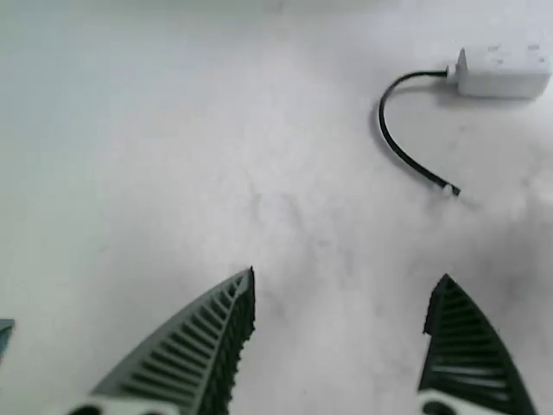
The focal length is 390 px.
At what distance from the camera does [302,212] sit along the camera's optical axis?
19.9 cm

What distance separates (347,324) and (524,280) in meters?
0.078

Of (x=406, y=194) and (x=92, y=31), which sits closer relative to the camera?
(x=406, y=194)

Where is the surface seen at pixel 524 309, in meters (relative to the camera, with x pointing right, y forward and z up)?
(0.107, 0.165, -0.045)

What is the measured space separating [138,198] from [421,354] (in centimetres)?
15.9

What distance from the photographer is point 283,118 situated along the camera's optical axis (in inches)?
8.93

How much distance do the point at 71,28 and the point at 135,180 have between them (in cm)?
15.0

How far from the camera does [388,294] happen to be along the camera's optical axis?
6.90 inches

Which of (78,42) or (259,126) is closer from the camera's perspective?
(259,126)

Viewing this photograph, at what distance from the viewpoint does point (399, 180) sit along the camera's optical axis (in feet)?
0.655

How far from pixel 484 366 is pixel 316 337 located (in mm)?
93

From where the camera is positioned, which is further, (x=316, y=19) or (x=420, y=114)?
(x=316, y=19)

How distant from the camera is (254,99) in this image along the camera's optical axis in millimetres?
236

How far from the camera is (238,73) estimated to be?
248 mm

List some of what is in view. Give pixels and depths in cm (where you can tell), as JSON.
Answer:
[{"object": "white block", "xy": [501, 73], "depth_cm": 21.1}, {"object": "short black cord", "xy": [395, 145]}]

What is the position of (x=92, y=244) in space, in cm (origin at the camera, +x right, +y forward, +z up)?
(-9.3, 20.8, -2.2)

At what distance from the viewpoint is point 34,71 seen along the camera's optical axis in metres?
0.275

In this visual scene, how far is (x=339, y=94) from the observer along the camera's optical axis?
0.751ft
